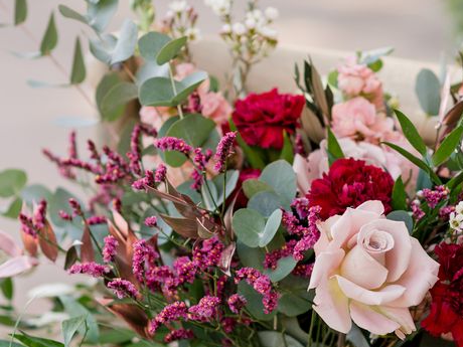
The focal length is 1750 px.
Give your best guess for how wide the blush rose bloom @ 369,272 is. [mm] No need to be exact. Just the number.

90

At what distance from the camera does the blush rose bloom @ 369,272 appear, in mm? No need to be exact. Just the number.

1126

